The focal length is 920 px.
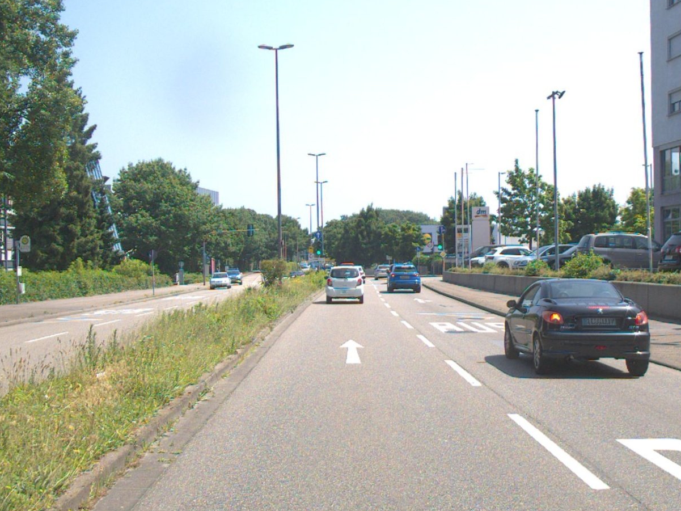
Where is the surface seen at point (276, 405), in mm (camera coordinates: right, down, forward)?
(-709, 1596, 10234)

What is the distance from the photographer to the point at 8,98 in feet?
95.6

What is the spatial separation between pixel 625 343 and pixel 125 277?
2379 inches

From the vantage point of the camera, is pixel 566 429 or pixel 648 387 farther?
pixel 648 387

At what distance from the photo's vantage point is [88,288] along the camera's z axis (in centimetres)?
5748

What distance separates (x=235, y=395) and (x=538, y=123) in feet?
108

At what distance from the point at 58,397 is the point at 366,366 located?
6382 millimetres

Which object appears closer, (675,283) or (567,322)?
(567,322)

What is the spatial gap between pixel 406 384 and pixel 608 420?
3.48m

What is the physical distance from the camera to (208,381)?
11422 millimetres

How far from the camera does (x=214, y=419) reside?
9.31m

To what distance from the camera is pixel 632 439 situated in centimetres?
820

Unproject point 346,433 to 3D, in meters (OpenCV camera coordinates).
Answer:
(0.05, 1.58, 8.51)

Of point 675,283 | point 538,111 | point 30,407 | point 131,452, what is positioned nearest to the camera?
point 131,452

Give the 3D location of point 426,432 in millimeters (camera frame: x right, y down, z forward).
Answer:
(811, 1589, 8597)

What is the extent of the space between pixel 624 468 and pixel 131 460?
12.4 feet

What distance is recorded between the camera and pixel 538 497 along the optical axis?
601 centimetres

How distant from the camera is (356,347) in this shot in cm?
1777

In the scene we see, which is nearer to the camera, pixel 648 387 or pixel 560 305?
pixel 648 387

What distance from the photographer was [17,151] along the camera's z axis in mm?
31990

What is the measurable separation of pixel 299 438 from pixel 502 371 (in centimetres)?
612

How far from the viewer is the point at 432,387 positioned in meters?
11.9

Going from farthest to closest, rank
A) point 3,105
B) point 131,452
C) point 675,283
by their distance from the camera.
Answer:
point 3,105
point 675,283
point 131,452
